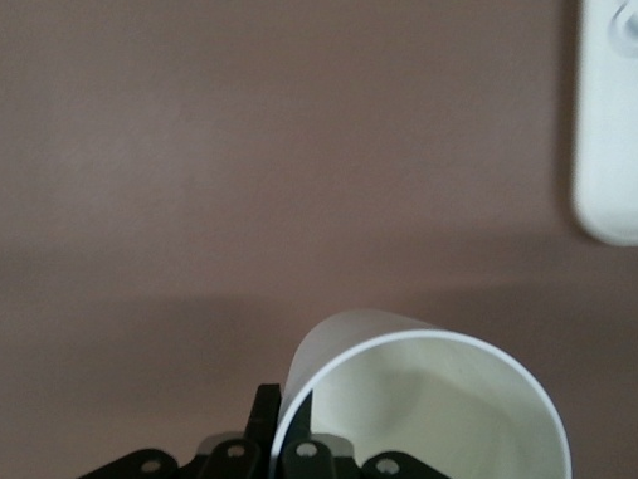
The scene depth at pixel [549, 28] is 0.30 meters.
Measured from the camera, the cup near [436, 430] is 0.20 meters away.
The camera sees pixel [5, 375] at a depth of 0.32 meters.
The cup near [436, 430] and pixel [429, 196] are 0.16 meters apart.
Pixel [520, 40] appears at a camera distance of 0.30 meters.
The camera sees pixel [49, 104] at a depth of 0.31 meters.
